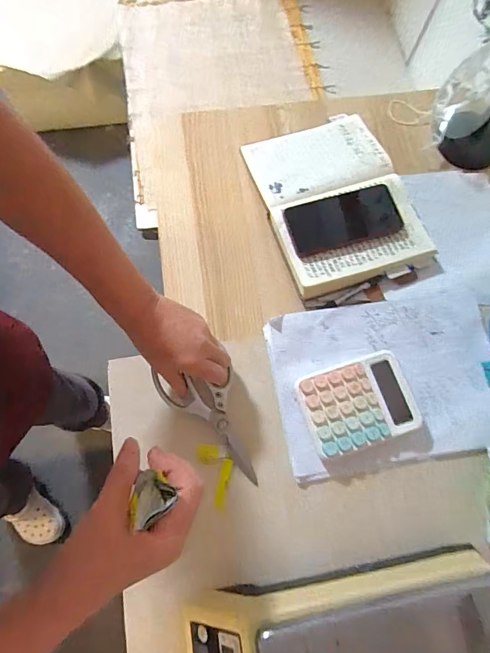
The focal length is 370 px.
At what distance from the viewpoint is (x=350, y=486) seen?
0.460m

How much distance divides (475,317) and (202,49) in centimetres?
102.0

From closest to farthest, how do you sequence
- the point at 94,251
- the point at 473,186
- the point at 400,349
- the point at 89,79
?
1. the point at 94,251
2. the point at 400,349
3. the point at 473,186
4. the point at 89,79

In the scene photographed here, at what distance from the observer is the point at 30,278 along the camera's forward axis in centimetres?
118.8

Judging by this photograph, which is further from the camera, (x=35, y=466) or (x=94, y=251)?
(x=35, y=466)

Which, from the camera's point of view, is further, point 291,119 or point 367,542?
point 291,119

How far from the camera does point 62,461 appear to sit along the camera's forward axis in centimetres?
109.7

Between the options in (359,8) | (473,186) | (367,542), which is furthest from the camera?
(359,8)

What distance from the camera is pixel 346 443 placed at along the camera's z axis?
1.480 ft

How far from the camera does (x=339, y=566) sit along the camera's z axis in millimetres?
419

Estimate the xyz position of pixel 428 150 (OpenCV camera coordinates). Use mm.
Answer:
(294, -281, 594)

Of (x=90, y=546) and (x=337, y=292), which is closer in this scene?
(x=90, y=546)

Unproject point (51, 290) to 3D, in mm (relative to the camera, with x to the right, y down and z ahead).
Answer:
(-625, -116, 1204)

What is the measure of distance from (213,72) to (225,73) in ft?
0.119

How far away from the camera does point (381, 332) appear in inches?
20.21

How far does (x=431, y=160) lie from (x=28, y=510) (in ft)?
4.207

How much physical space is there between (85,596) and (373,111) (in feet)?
2.453

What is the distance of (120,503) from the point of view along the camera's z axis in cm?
28.1

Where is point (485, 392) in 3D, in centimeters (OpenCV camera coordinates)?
(31.6, 8.6, 48.9)

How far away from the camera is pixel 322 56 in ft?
3.592

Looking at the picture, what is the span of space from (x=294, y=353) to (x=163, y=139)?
465 millimetres

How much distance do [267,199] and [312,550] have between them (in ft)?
1.534

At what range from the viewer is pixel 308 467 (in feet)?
1.502
